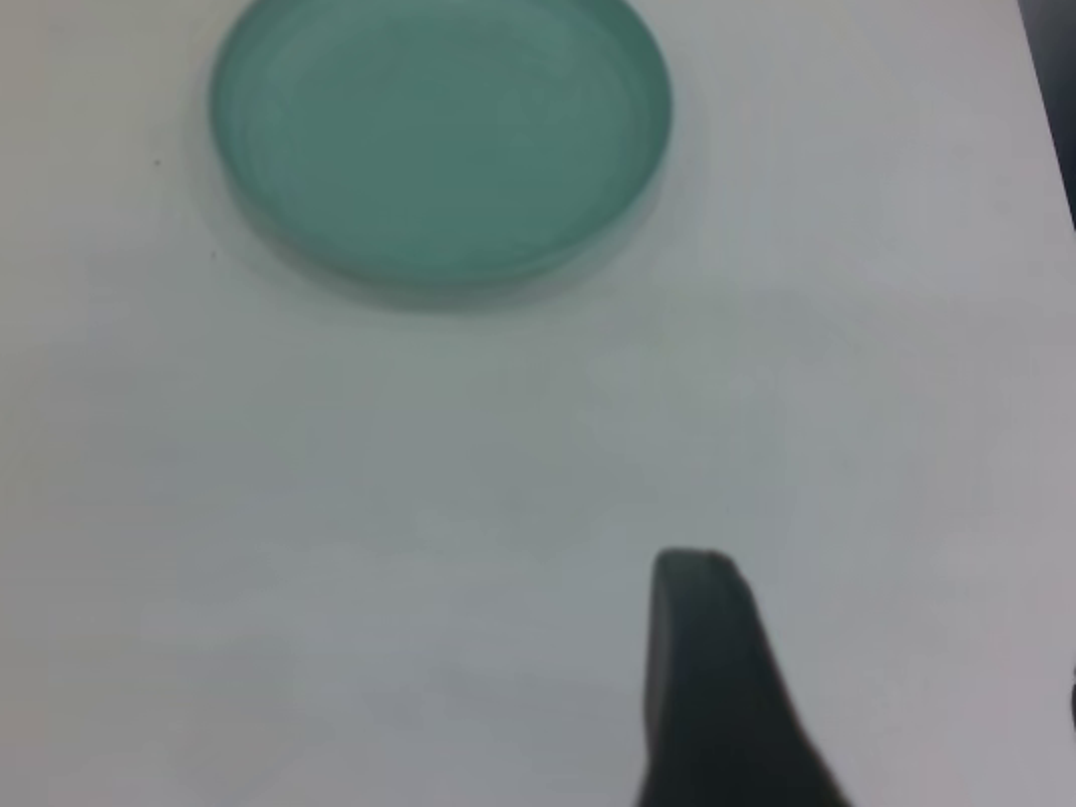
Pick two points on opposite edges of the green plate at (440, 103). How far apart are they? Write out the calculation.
Real size ≈ 20.1 cm
Opposite edges: (211, 108), (669, 108)
Size in the image = 669 - 211 = 458 px
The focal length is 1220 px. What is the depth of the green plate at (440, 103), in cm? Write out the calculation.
Depth = focal length × real size / size in the image = 1220 × 20.1 / 458 = 53.5 cm
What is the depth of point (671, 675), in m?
0.10
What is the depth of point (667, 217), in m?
0.53
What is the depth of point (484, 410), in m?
0.48
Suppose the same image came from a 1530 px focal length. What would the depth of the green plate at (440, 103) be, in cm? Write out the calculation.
Depth = focal length × real size / size in the image = 1530 × 20.1 / 458 = 67.1 cm
